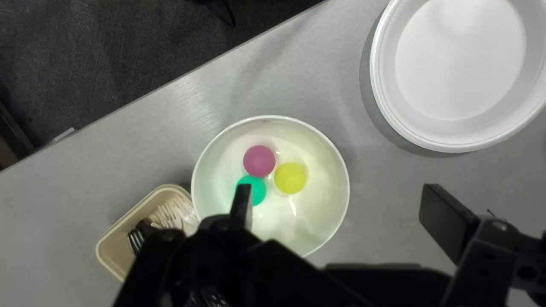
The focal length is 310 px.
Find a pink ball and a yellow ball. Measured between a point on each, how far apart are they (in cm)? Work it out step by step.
Pink ball: pixel (258, 160), depth ~ 37.1 cm
Yellow ball: pixel (288, 173), depth ~ 38.3 cm
Difference in the image plane ~ 4.0 cm
Depth difference = 38.3 - 37.1 = 1.2 cm
Straight-line distance = sqrt(difference in the image plane**2 + depth difference**2) = sqrt(4.0**2 + 1.2**2) = 4.2 cm
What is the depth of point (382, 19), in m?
0.356
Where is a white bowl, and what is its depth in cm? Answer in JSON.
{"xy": [298, 218], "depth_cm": 41.3}
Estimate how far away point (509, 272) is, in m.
0.085
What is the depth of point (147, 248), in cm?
10.2
